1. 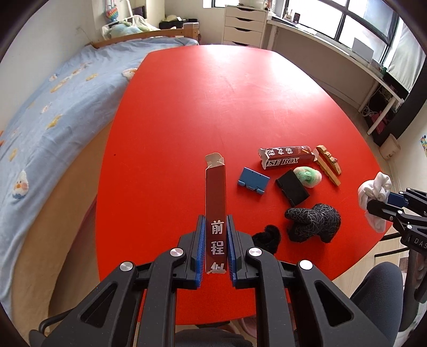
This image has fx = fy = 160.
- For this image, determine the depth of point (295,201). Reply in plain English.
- The estimated depth of point (295,201) from the camera is 17.2 centimetres.
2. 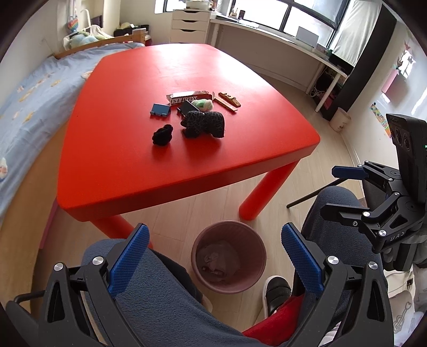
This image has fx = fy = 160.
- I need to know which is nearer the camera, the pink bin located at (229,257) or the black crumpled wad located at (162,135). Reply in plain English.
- Between the pink bin located at (229,257) and the black crumpled wad located at (162,135), the one that comes first in depth is the black crumpled wad.
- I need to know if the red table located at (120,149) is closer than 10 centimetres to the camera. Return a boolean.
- False
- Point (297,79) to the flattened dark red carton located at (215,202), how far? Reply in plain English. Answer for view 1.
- The distance separating point (297,79) and the flattened dark red carton located at (215,202) is roughly 45.7 centimetres.
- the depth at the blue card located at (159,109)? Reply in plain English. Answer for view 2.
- The depth of the blue card located at (159,109) is 24.9 centimetres.
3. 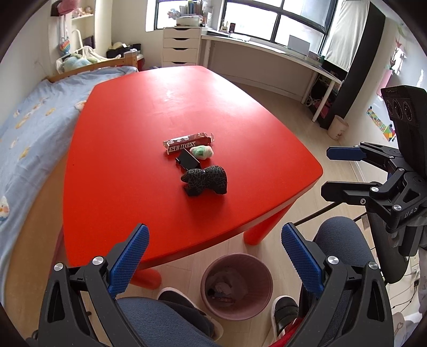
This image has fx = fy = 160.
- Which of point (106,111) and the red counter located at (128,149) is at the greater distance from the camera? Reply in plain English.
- As for point (106,111) and the red counter located at (128,149), the farther away is point (106,111).
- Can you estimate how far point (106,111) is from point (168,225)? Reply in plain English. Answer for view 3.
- Measured point to point, point (168,225) and point (106,111) are 37.1 centimetres apart.
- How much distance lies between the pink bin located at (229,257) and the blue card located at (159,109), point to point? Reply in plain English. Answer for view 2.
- The Euclidean distance from the pink bin located at (229,257) to the blue card located at (159,109) measures 54.6 centimetres.
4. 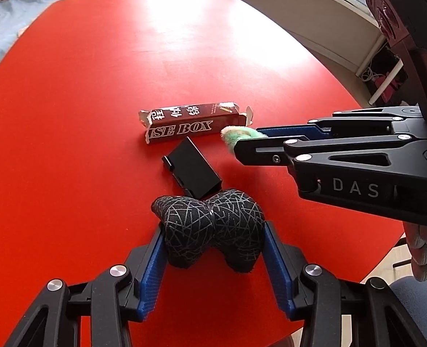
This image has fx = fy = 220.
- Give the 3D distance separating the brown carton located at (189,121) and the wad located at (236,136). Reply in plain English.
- A straight line from the brown carton located at (189,121) to the wad located at (236,136) would be 3.9 centimetres long.
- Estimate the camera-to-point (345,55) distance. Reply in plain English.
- The range from the camera to point (345,55) is 156.2 centimetres.
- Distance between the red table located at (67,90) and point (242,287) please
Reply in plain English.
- Taking depth into account, the red table located at (67,90) and point (242,287) are 23.0 centimetres apart.
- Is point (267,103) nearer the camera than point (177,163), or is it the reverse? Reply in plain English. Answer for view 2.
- Of point (267,103) and point (177,163), the one in front from the camera's view is point (177,163).
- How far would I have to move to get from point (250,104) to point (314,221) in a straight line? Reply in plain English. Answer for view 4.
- The distance of point (250,104) from point (314,221) is about 12.8 centimetres.
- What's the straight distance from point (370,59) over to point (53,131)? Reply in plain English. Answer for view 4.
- Point (370,59) and point (53,131) are 224.4 centimetres apart.
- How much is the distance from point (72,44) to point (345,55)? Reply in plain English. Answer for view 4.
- As the crow flies, point (72,44) to point (345,55) is 212.8 centimetres.
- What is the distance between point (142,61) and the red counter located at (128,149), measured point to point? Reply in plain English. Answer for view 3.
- A straight line from point (142,61) to the red counter located at (128,149) would be 212.6 centimetres long.
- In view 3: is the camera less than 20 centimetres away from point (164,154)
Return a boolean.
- False
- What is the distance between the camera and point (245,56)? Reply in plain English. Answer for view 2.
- The range from the camera to point (245,56) is 158.2 centimetres.
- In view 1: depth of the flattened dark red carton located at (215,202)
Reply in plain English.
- The flattened dark red carton located at (215,202) appears at a camera distance of 11.6 centimetres.
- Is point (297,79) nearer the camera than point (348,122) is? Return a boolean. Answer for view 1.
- False
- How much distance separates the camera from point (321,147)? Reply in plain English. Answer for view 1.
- Point (321,147) sits 22.2 centimetres from the camera.
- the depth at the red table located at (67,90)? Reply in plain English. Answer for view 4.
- Seen from the camera, the red table located at (67,90) lies at a depth of 17.8 centimetres.
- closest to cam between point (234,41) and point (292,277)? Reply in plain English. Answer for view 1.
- In the comparison between point (234,41) and point (292,277), the closer to the camera is point (292,277).
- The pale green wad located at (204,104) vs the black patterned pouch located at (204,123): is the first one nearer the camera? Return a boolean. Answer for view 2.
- False
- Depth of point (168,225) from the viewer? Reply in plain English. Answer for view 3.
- Point (168,225) appears at a camera distance of 20.3 centimetres.
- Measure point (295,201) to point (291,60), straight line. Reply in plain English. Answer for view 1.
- Point (291,60) lies at a distance from point (295,201) of about 199.4 centimetres.
